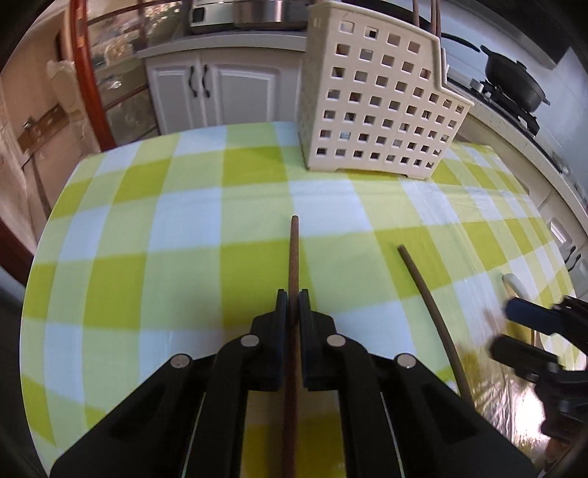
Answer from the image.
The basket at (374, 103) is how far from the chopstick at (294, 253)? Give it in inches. 5 inches or so.
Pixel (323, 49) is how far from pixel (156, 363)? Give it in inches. 9 inches or so.
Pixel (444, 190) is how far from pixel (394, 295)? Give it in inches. 6 inches or so.
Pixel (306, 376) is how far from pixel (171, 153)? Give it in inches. 9 inches or so.
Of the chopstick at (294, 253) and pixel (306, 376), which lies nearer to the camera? Going with pixel (306, 376).
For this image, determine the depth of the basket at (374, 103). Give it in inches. 6 inches or so.
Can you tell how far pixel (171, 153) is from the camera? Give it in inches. It's about 8 inches away.
